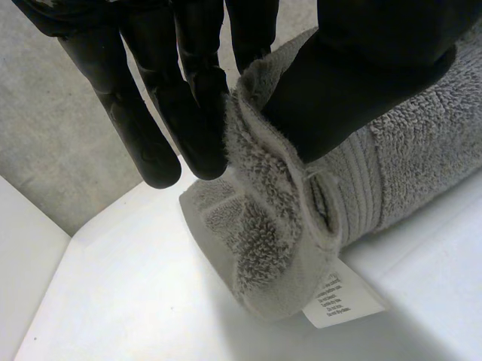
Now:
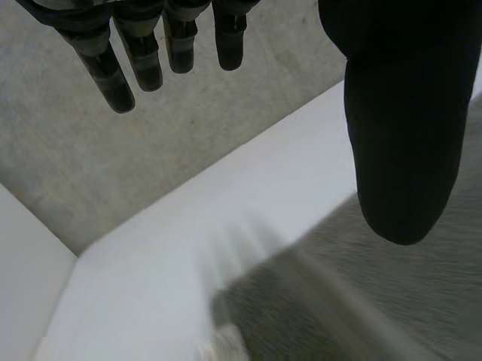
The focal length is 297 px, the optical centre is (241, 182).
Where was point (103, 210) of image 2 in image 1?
[93, 190]
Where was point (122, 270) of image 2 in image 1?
[112, 240]
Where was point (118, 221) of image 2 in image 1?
[108, 200]
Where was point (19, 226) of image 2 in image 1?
[10, 206]
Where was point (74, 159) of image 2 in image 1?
[61, 140]
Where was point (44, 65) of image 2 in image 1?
[23, 47]
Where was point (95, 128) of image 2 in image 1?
[79, 108]
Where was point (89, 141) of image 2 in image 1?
[75, 121]
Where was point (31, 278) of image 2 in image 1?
[25, 253]
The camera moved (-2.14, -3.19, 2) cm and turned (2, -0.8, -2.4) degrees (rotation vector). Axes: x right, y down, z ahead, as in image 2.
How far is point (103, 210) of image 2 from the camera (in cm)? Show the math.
Same point in image 1: (93, 190)
Lens distortion: small
Without the rotation = (93, 190) rotated by (-2, 0.8, 2.4) degrees = (98, 194)
Parallax in y = 194 - 210 = -16 px
Pixels from centre = 194 - 182 = 12 px
Depth = (focal length · move down - pixels from centre · move ahead) / parallax = (297 · (-3.19) - 12 · 2) / (-16) = (-947.43 - 24) / (-16) = -971.43 / (-16) = 60.7 cm
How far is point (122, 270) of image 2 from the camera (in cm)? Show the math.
Same point in image 1: (112, 240)
Lens distortion: small
Without the rotation = (112, 240) rotated by (-2, 0.8, 2.4) degrees = (113, 245)
Parallax in y = 245 - 270 = -25 px
Pixels from centre = 245 - 182 = 63 px
Depth = (focal length · move down - pixels from centre · move ahead) / parallax = (297 · (-3.19) - 63 · 2) / (-25) = (-947.43 - 126) / (-25) = -1073.43 / (-25) = 42.9 cm
